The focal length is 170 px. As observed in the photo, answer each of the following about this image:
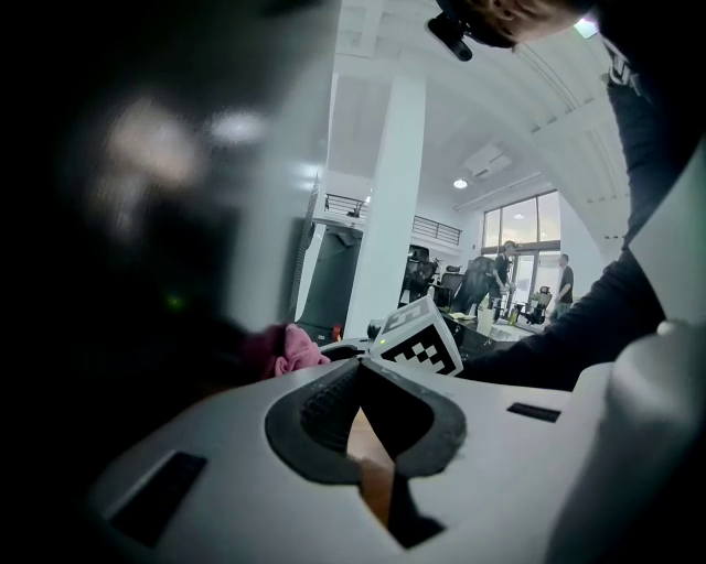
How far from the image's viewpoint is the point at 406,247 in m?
0.785

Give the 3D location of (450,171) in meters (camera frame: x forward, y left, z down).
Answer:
(4.713, -3.182, -3.657)

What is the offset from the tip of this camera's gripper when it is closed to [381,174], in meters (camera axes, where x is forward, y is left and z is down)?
(0.629, -0.107, -0.561)

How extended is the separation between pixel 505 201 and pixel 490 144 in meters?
2.289

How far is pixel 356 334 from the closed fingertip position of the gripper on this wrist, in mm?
725

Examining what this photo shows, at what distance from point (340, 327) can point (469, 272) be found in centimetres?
138.6

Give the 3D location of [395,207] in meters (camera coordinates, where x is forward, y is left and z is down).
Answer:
(0.760, -0.182, -0.339)

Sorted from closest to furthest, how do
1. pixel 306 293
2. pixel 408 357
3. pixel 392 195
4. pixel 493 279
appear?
pixel 408 357
pixel 392 195
pixel 306 293
pixel 493 279

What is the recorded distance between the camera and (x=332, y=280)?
1.196 meters

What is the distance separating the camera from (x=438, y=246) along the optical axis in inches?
254.49

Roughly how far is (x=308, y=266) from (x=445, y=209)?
6998mm

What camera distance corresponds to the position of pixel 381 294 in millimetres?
793

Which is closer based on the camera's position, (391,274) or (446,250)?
(391,274)

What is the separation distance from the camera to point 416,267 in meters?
1.825

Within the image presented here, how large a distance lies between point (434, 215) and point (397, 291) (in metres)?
6.759

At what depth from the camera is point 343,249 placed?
1194mm

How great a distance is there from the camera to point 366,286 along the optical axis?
2.552ft

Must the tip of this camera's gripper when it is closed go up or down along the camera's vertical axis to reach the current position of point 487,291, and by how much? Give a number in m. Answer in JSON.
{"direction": "down", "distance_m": 0.092}

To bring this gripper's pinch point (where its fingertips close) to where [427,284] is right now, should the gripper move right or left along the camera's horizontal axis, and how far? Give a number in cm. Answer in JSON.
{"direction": "right", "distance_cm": 82.3}

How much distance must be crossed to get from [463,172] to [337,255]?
6079 millimetres

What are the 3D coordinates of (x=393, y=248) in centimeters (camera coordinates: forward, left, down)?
(77.5, -16.9, -14.0)

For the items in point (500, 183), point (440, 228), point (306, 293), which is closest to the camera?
point (306, 293)

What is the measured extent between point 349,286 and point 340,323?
0.910ft

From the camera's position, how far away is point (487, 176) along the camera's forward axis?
168.67 inches

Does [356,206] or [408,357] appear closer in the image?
[408,357]

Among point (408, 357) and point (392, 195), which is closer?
point (408, 357)

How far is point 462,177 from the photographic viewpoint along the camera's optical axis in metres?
4.825
